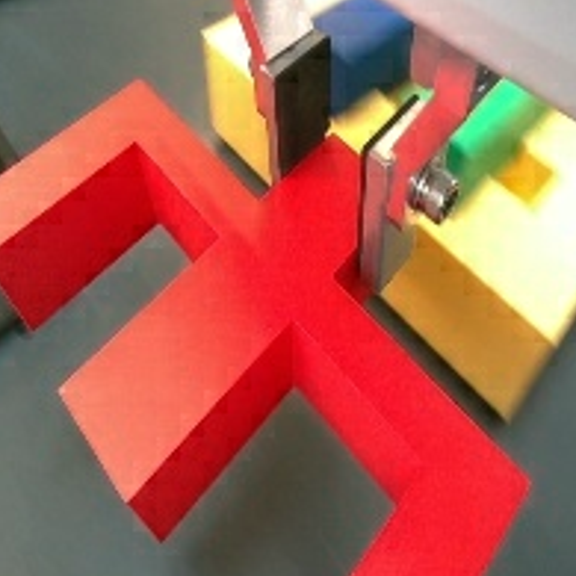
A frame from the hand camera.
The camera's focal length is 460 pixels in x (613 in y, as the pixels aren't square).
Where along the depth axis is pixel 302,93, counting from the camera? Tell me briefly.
Roughly 14.4 centimeters.

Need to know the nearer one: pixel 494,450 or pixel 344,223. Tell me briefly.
pixel 494,450

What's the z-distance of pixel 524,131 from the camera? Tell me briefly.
Estimated at 23.4 centimeters.

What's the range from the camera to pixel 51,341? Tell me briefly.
Somewhere near 23.9 centimeters.

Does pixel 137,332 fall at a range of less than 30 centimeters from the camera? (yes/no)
yes

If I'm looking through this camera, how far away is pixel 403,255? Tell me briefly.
The camera is 14.7 centimeters from pixel 403,255.

